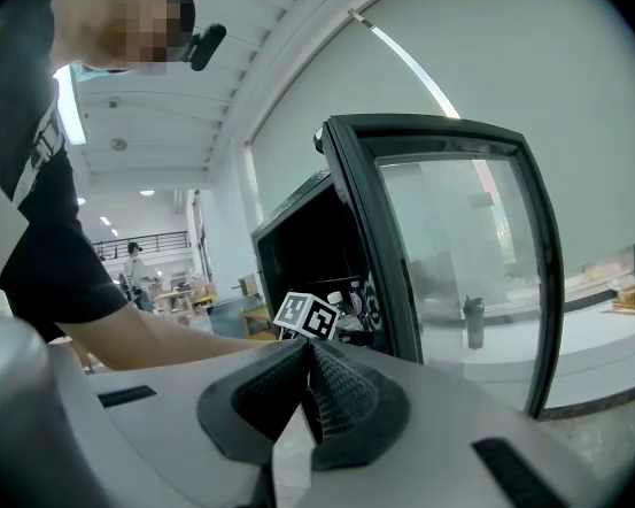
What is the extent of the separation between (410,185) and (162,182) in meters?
3.415

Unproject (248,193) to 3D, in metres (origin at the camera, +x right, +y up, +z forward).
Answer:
(-0.795, 0.696, 1.855)

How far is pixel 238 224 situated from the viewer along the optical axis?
6.399 ft

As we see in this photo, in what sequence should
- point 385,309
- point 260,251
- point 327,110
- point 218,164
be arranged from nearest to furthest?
point 385,309
point 260,251
point 327,110
point 218,164

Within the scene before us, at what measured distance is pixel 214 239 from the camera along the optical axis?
289.1 centimetres

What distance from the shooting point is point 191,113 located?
1.454 metres

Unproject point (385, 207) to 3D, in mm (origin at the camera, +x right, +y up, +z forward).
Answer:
(60, 41, 145)

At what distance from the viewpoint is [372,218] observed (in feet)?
0.457

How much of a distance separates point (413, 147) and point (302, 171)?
1.364m

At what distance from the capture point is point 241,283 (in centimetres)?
187.5

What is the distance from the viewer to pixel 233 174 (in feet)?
6.188

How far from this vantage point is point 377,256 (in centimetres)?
14.0

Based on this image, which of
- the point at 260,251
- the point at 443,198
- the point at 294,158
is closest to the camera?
the point at 443,198

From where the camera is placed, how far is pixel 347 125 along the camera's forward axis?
0.142 meters

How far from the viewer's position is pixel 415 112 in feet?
2.338

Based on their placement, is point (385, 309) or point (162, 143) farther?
point (162, 143)

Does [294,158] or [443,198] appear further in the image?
[294,158]

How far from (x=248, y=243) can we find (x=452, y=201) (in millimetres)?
1860

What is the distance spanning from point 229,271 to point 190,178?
5.782 ft

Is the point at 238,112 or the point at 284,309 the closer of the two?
the point at 284,309

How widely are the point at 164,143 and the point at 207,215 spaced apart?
1591 millimetres

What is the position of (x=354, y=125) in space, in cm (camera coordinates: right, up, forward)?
(3.6, 12.3, 14.2)

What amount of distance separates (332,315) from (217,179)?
2.969 meters
